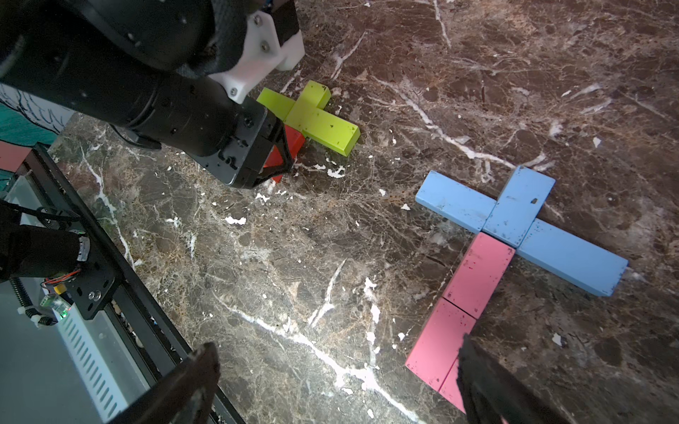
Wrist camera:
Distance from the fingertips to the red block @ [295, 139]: 235 mm.
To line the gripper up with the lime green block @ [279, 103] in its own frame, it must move 74 mm up.
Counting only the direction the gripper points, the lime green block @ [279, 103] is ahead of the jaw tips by 264 mm.
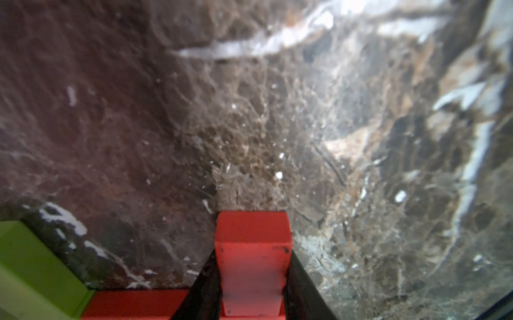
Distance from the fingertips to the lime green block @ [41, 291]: 105 mm.
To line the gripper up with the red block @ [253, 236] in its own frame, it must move 30 mm up.
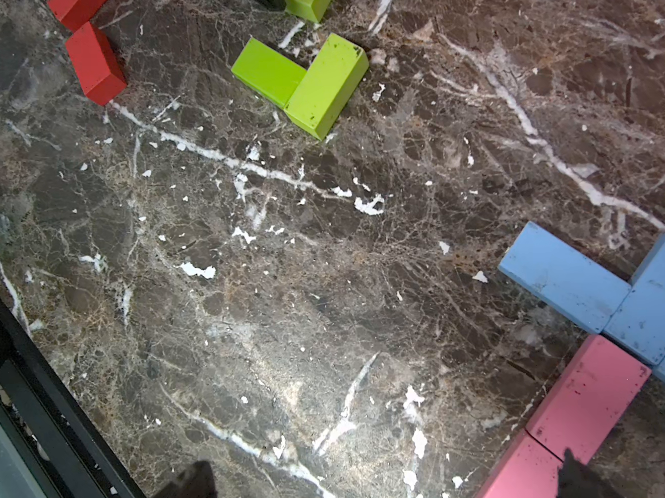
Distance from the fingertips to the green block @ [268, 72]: 255 mm.
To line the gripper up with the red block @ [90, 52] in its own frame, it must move 124 mm up.
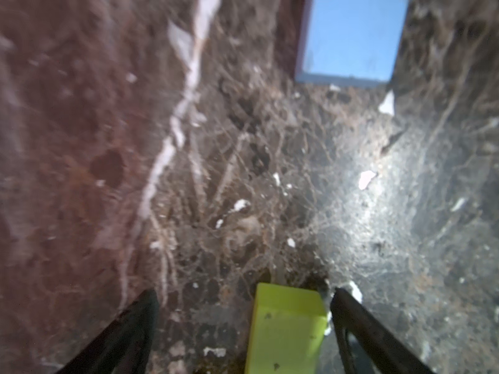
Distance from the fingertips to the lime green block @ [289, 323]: 21 mm.
